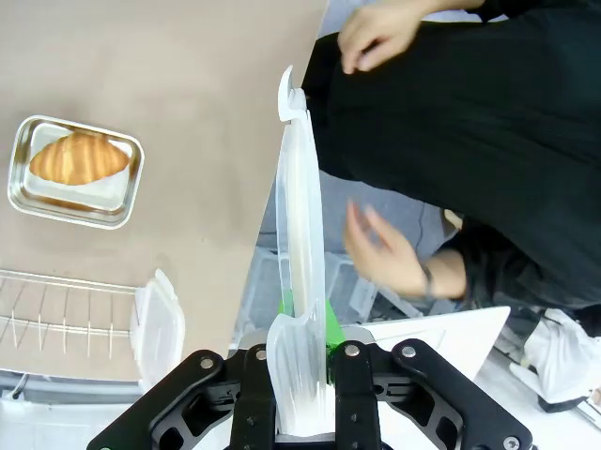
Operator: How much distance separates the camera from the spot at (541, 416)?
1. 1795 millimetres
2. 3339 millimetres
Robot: 1. 1795 millimetres
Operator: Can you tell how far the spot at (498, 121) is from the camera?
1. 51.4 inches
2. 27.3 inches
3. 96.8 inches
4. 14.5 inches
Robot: 4. 14.5 inches
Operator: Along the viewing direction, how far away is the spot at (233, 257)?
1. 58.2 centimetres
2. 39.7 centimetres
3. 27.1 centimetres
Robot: 1. 58.2 centimetres
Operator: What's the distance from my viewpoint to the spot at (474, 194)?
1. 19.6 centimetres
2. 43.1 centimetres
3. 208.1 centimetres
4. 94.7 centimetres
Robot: 2. 43.1 centimetres
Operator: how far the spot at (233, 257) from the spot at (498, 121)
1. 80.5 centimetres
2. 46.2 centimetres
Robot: 2. 46.2 centimetres
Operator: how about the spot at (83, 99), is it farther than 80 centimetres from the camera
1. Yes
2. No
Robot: 2. No
